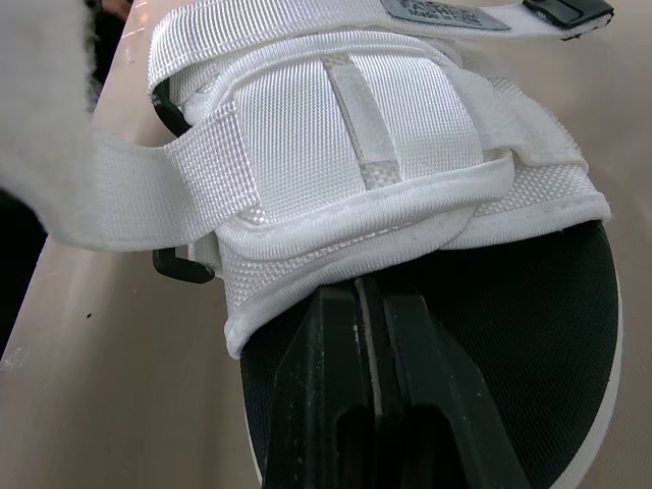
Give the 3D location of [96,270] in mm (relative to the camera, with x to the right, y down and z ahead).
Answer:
(-105, 11, 176)

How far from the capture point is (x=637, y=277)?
0.330 feet

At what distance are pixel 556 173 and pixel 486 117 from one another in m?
0.022

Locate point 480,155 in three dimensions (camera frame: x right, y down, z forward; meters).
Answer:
(0.031, -0.019, 0.082)

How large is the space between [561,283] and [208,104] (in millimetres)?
92

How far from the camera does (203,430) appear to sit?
114 mm

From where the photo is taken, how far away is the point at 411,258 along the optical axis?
82 millimetres

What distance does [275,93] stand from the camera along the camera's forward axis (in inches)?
3.45

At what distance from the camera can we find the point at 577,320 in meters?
0.087

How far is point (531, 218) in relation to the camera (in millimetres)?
87

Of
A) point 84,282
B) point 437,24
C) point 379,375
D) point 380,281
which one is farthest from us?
point 84,282

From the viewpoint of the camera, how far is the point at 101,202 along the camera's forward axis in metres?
0.082

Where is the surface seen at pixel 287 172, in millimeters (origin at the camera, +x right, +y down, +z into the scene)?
(-9, -15, 82)

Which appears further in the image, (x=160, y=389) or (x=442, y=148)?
(x=160, y=389)

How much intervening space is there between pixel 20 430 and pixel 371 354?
14.3cm

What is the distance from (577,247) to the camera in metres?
0.096

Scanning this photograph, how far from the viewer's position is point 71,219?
0.079m

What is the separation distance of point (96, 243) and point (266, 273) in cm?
3.6

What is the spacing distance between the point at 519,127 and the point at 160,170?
0.270 ft

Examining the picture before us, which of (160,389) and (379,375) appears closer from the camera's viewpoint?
(379,375)

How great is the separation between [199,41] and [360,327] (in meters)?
0.080

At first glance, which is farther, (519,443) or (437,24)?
(437,24)

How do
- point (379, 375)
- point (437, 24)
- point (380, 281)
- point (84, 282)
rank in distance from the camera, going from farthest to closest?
point (84, 282) → point (437, 24) → point (380, 281) → point (379, 375)
